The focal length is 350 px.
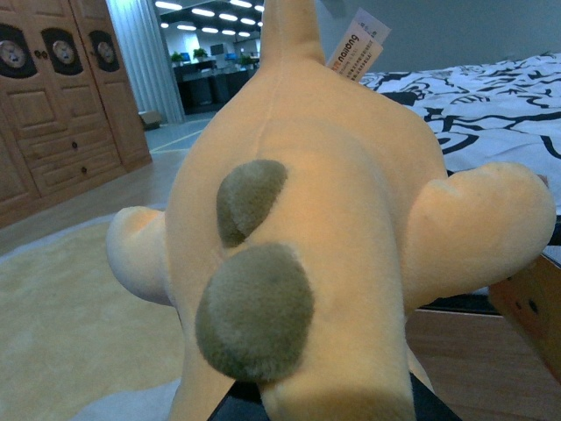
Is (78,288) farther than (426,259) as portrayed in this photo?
Yes

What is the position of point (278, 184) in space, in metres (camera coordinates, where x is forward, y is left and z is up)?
(0.071, 0.000, 0.006)

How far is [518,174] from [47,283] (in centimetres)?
165.8

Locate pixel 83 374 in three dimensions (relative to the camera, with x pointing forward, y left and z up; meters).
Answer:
(0.899, 0.512, -0.416)

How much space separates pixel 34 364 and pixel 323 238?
3.943 feet

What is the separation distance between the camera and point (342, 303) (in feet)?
0.205

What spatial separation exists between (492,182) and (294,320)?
0.304 feet

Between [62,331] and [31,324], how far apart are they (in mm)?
156

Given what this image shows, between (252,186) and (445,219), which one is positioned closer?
(252,186)

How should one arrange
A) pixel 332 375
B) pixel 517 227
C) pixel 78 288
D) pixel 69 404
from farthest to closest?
pixel 78 288, pixel 69 404, pixel 517 227, pixel 332 375

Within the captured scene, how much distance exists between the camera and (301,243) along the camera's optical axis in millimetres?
66

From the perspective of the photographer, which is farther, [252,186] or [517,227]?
[517,227]

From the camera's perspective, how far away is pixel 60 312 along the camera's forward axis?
3.870 ft

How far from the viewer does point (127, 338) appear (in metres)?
0.996

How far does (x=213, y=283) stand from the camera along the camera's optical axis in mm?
63

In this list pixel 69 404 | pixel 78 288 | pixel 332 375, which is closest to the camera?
pixel 332 375

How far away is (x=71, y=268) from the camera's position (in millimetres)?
1485

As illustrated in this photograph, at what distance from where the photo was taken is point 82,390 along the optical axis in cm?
84.8

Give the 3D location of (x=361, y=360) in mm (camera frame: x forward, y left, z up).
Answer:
(59, -14, -25)

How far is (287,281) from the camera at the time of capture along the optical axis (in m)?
0.061

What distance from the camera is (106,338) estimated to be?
39.83 inches

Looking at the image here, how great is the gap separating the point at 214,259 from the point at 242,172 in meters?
0.033
